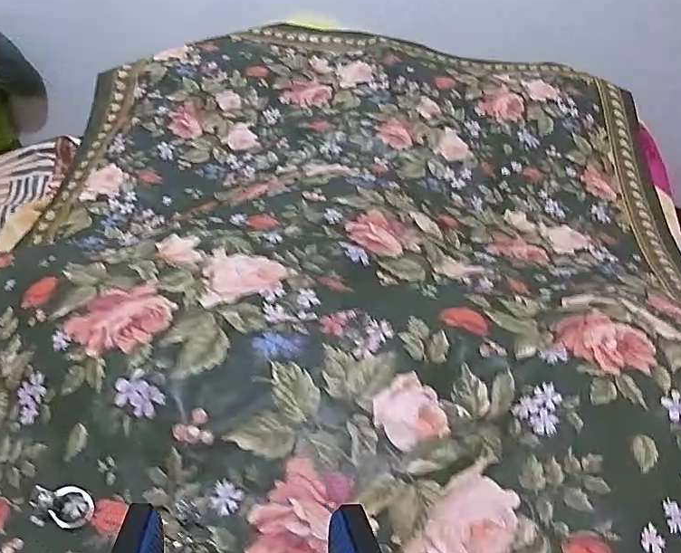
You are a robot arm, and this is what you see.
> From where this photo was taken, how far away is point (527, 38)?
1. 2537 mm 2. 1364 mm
2.
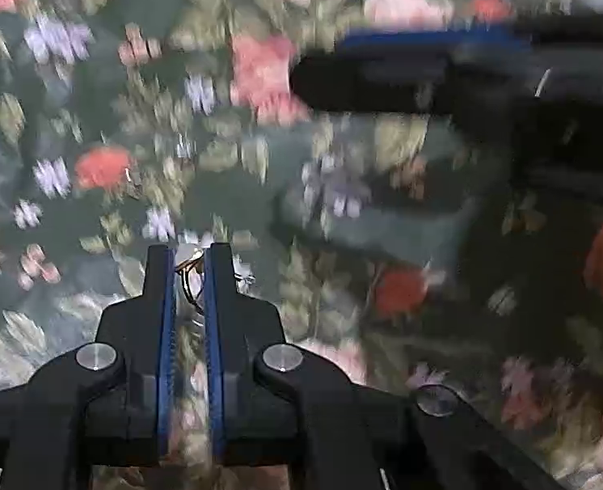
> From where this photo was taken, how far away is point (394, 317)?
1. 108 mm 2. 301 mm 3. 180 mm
3.
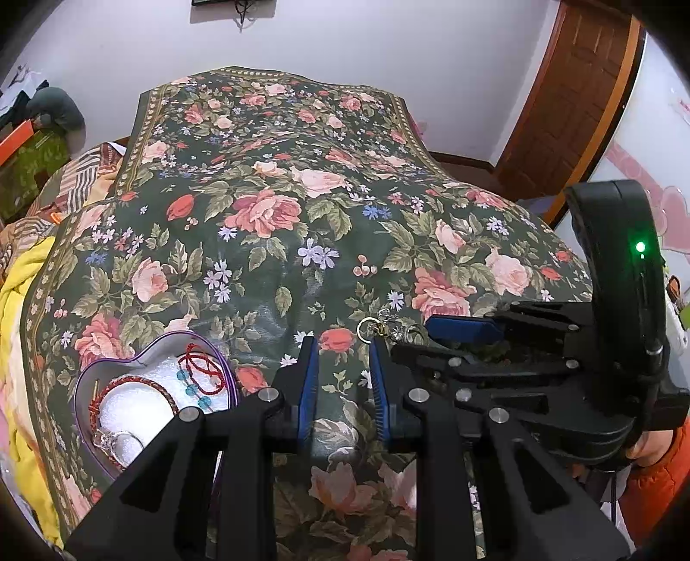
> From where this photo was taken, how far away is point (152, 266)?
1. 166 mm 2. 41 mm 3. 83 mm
1.
